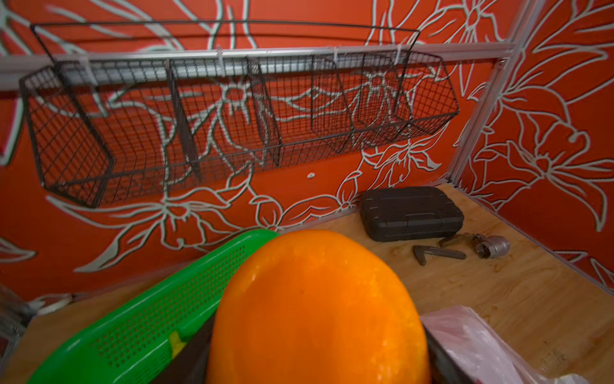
**Question:** Could you check if the point at column 245, row 81 is closer to the camera than 0.2 metres?
**Answer:** No

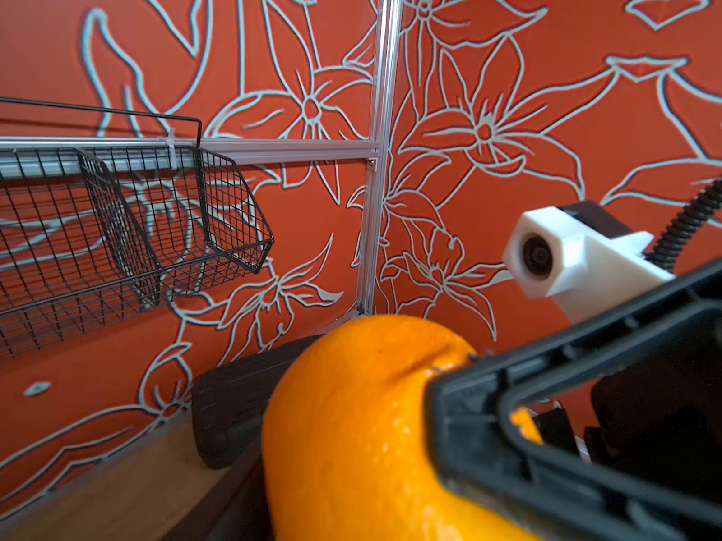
**Question:** Could you check if the point at column 608, row 262 is closer to the camera than 0.06 metres?
**Answer:** No

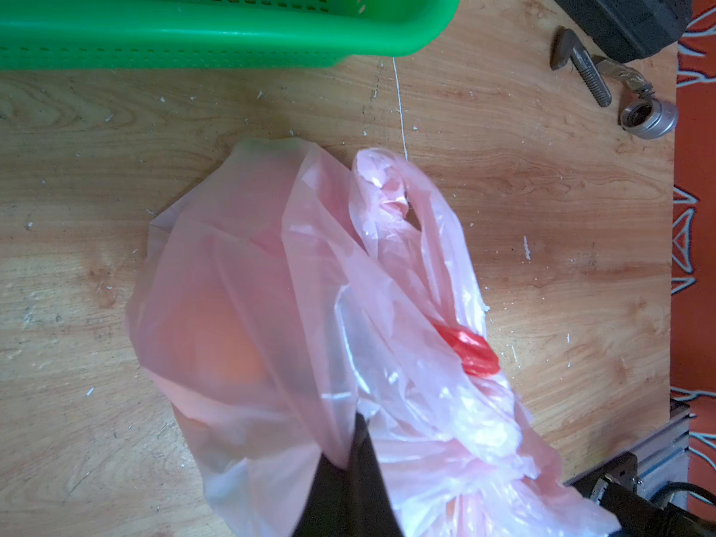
**Question:** Could you check if the point at column 83, row 304 is closer to the camera than 0.08 metres?
**Answer:** No

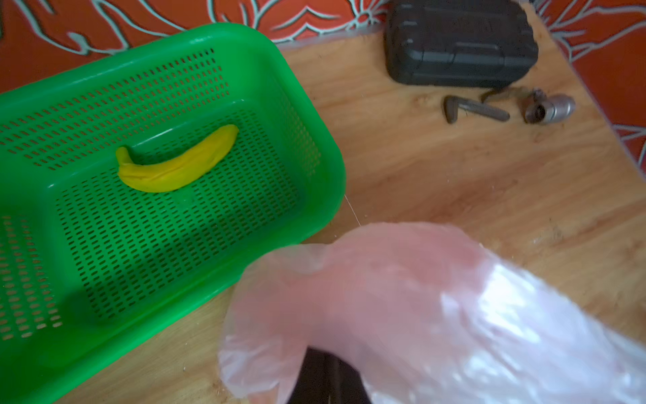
**Question:** Could you check if the point at column 70, row 369 is closer to the camera than 0.1 metres?
**Answer:** No

